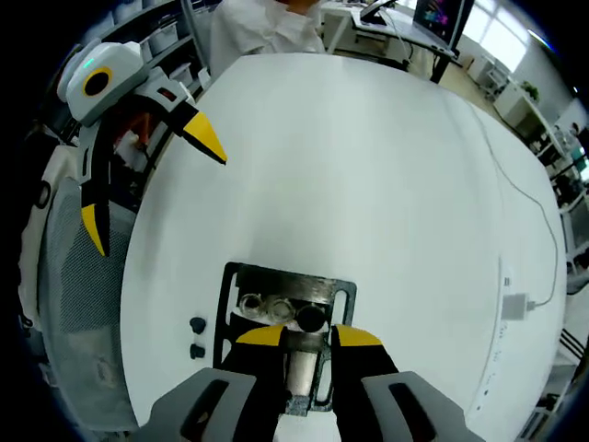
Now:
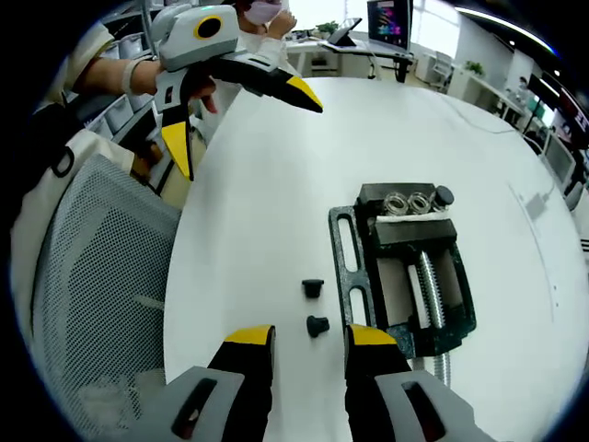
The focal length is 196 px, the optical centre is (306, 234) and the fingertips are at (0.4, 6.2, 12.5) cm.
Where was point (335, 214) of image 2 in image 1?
[231, 269]
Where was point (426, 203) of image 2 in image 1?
[289, 313]
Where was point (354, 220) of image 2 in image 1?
[238, 287]
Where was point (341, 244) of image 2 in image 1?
[226, 299]
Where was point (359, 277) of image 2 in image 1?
[230, 331]
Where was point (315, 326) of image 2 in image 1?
[192, 353]
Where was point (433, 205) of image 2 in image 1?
[296, 318]
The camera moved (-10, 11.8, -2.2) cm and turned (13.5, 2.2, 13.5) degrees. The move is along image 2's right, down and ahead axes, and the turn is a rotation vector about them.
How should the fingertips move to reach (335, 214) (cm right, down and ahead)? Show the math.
Same point in image 1: (231, 269)
Lens distortion: small
Without the rotation = (231, 269) rotated by (-13.5, -2.2, -13.5) degrees = (232, 340)
Shift in y = 340 - 214 = 126 px
Pixels from centre = 340 - 234 = 106 px
Depth = (focal length × move down - pixels from centre × move ahead) / shift = (196 × 11.8 - 106 × (-2.2)) / 126 = (2312.8 - (-233.2)) / 126 = 2546 / 126 = 20.2 cm
Right of the camera = (x - centre x) × depth / focal length = (335 - 306) × 20.2 / 196 = 3.0 cm
Down from the camera = (y - centre y) × depth / focal length = (214 - 234) × 20.2 / 196 = -2.1 cm
From the fingertips = (right, down, depth) - fingertips = (3.0, -2.1, 20.2) - (0.4, 6.2, 12.5) = (2.6, -8.3, 7.7) cm
Between the fingers? no
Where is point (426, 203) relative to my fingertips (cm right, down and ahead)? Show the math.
Same point in image 1: (289, 313)
Lens distortion: large, but it has little effect on this depth
Without the rotation = (289, 313) rotated by (-13.5, -2.2, -13.5) degrees = (306, 377)
Shift in y = 377 - 203 = 174 px
Pixels from centre = 377 - 234 = 143 px
Depth = (focal length × move down - pixels from centre × move ahead) / shift = (196 × 11.8 - 143 × (-2.2)) / 174 = (2312.8 - (-314.6)) / 174 = 2627.4 / 174 = 15.1 cm
Right of the camera ≈ 10.9 cm
Down from the camera ≈ -2.8 cm
From the fingertips = (right, down, depth) - fingertips = (10.9, -2.8, 15.1) - (0.4, 6.2, 12.5) = (10.5, -9.0, 2.6) cm
Between the fingers? no
